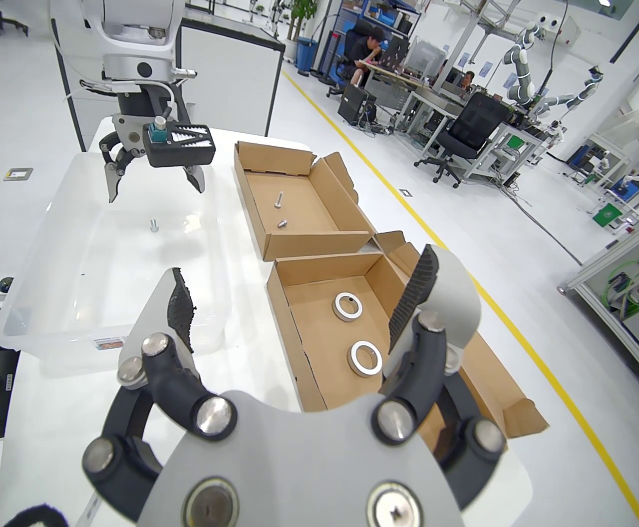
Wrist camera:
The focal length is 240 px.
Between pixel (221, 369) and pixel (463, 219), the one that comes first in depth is pixel (221, 369).
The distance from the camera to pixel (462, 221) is 8 ft.
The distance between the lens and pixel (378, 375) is 1 ft.
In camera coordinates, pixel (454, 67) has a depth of 13 ft.
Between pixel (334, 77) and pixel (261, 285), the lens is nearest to pixel (261, 285).
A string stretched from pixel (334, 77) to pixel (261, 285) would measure 18 ft.
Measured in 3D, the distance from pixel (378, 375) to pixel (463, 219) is 9 ft.
